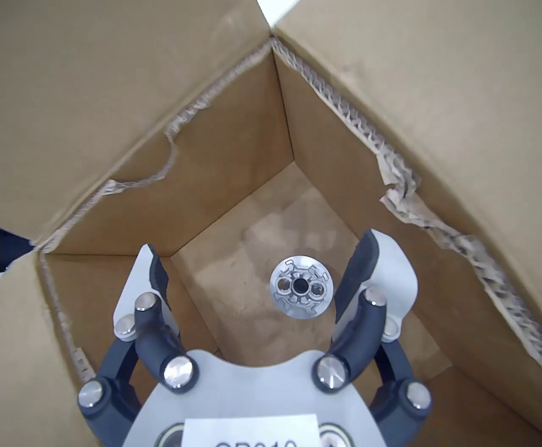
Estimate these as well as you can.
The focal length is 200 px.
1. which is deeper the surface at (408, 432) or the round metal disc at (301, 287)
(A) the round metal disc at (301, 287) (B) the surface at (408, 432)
A
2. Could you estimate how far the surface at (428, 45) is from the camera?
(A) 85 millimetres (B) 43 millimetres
A
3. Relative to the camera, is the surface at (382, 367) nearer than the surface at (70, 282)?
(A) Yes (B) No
A
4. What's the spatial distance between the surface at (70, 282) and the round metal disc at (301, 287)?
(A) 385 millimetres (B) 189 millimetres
B
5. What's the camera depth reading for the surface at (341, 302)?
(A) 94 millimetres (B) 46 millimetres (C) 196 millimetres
A
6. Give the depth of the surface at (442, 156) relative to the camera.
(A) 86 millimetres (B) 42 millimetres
A
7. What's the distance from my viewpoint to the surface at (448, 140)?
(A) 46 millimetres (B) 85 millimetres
B
